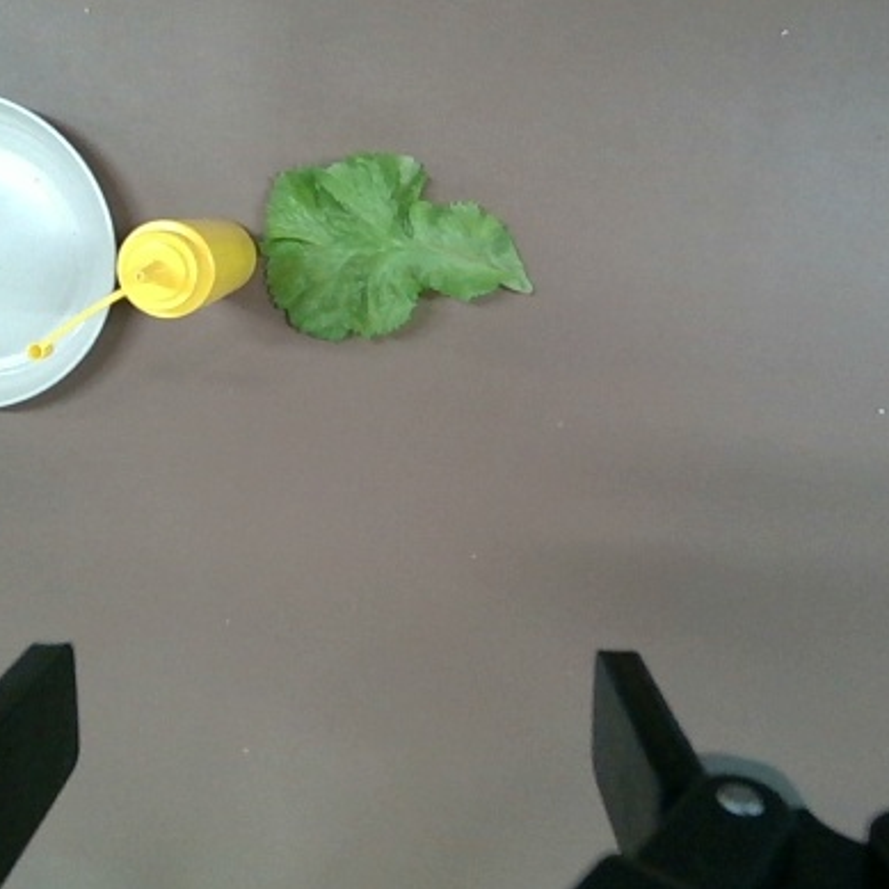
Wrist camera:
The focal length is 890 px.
Distance, please: fingertips to the lettuce leaf at (357, 247). (Unit: mm)
410 millimetres.
